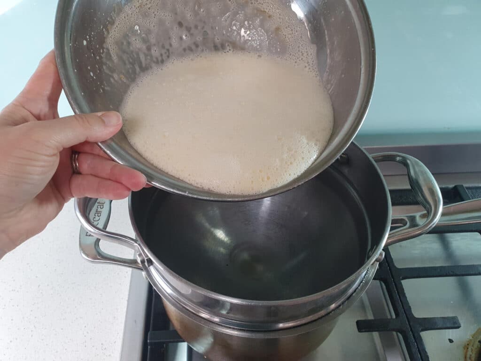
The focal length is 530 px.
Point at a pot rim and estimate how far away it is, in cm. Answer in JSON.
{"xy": [278, 302], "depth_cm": 38.0}
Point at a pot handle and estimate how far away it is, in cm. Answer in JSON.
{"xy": [422, 195], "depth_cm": 45.3}
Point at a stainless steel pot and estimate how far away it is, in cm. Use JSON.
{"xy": [268, 241], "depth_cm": 56.8}
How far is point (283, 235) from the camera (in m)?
0.570
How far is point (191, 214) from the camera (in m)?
0.567
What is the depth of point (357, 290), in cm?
43.6
